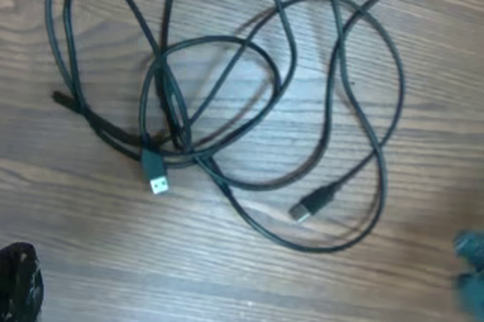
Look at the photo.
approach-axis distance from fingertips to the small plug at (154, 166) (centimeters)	24.3
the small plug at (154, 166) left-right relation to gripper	left
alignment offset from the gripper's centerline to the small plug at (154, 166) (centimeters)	9.9 left / 13.7 down
